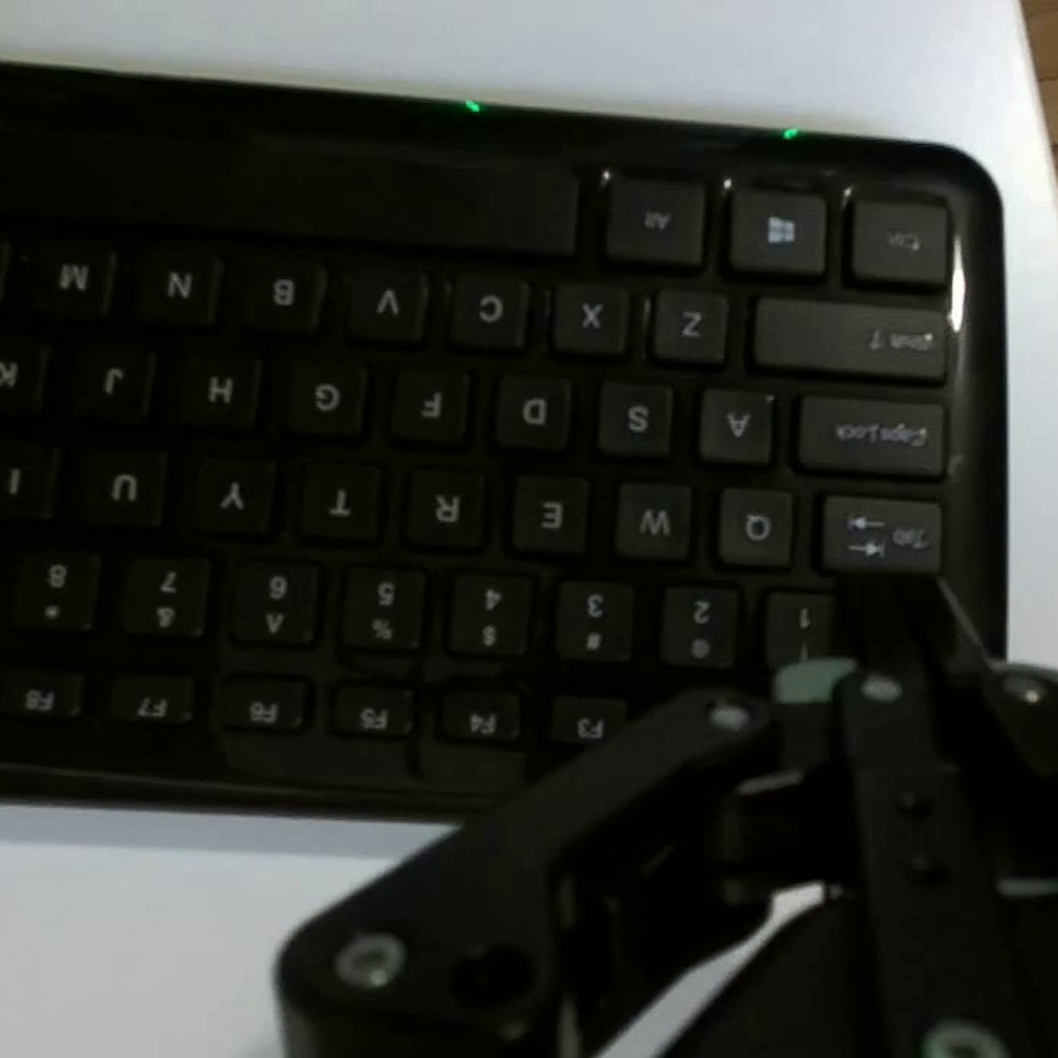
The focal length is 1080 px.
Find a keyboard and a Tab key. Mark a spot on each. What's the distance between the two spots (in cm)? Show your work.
Keyboard: pixel (382, 398), depth: about 20.0 cm
Tab key: pixel (883, 537), depth: about 20.0 cm
Difference in the image plane: about 9.6 cm
Depth difference = 20.0 - 20.0 = 0.0 cm
Distance = sqrt(difference in the image plane^2 + depth difference^2) = sqrt(9.6^2 + 0.0^2) = 9.6 cm
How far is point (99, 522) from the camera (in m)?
0.19
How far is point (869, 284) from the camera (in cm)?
20.9
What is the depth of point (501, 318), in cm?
20.1
